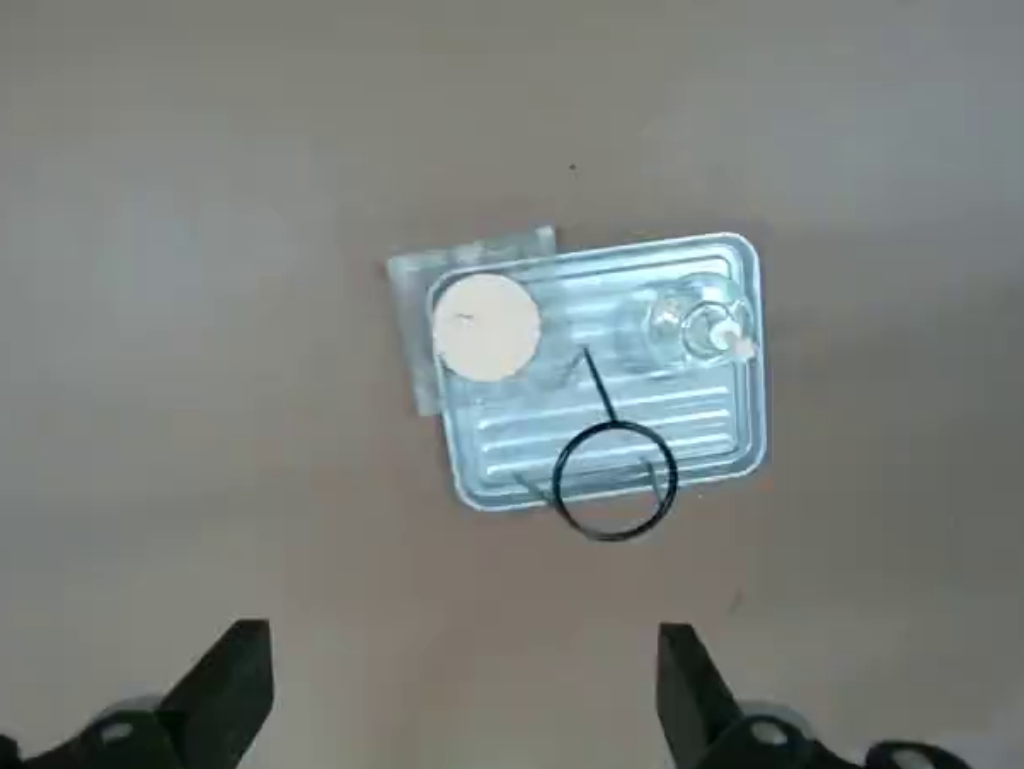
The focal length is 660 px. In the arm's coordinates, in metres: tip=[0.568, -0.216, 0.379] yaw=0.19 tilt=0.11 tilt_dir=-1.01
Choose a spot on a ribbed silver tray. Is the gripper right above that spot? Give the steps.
Ribbed silver tray: pixel (506, 430)
Where the gripper would land: (482, 375)
Offset right in the picture ~ 0.019 m
Offset up in the picture ~ -0.048 m
Picture right, in the arm's axes = (cos(yaw), sin(yaw)) = (cos(0.19), sin(0.19)) = (0.982, 0.189)
Picture up, in the arm's axes = (-sin(yaw), cos(yaw)) = (-0.189, 0.982)
Move = offset right * picture right + offset up * picture up = 0.019 * (0.982, 0.189) + (-0.048) * (-0.189, 0.982) = (0.028, -0.044) m
New position = tip + move = (0.568, -0.216) + (0.028, -0.044) = (0.596, -0.260) m
Distance to move = sqrt(0.028**2 + (-0.044)**2) = 0.052 m
Lined up (within 0.02 m)? 0.052 >= 0.02, so no
